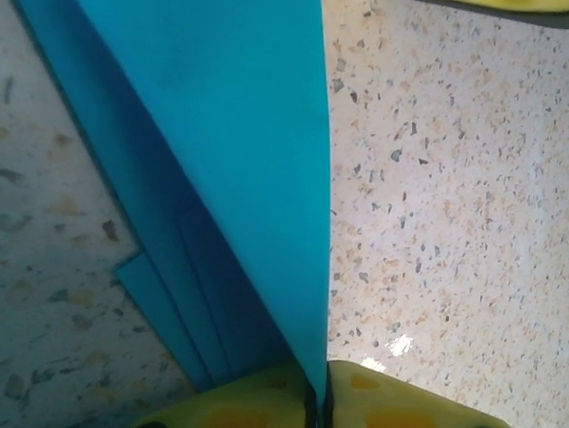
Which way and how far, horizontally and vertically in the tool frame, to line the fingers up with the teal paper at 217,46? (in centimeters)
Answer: 1.8 to the left, then 6.8 up
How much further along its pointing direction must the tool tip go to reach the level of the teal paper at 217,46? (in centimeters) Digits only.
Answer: 0.8
